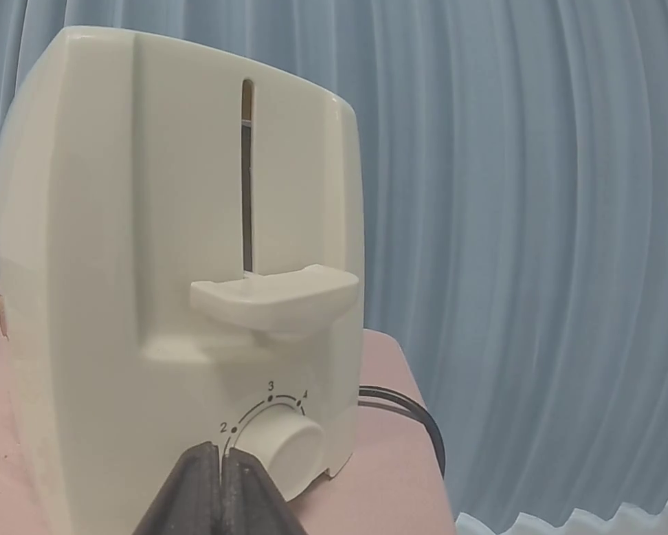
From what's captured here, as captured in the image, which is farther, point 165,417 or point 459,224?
point 459,224

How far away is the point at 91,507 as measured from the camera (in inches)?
2.58

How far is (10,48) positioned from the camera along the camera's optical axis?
0.76m

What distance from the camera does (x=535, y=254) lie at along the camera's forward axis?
85.3cm

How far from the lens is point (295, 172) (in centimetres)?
11.4

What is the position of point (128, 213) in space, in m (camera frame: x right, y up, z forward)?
(-0.045, 0.012, 0.070)

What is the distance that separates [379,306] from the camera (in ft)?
2.97

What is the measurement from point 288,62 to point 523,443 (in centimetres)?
116.9

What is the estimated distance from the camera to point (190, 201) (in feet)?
0.27

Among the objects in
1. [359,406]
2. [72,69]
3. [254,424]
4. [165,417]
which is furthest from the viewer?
[359,406]

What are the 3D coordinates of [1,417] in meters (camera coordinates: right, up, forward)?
(-0.174, -0.086, 0.129)

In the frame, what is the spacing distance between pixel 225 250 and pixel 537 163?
92.4cm

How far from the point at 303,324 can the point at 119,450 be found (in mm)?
56

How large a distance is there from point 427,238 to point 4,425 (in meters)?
0.82

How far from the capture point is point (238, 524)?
0.194 ft

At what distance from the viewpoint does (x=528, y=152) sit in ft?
2.68

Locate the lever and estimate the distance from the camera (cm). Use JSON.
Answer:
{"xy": [274, 301], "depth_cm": 8.1}

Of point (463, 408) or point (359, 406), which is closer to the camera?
point (359, 406)
